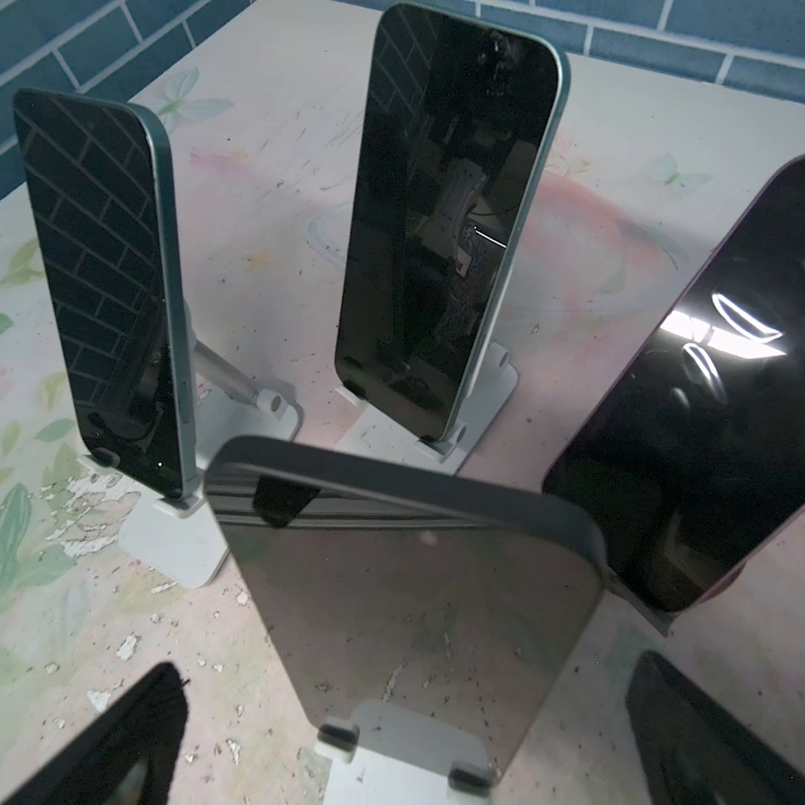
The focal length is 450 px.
Is a leftward move in the image the correct choice for getting from the black glossy phone located at x=467, y=88 to the dark phone located at x=96, y=146?
A) no
B) yes
B
If this photo is mirrored horizontally, which side of the black glossy phone located at x=467, y=88 will the dark phone located at x=96, y=146 be on, right or left?
A) right
B) left
A
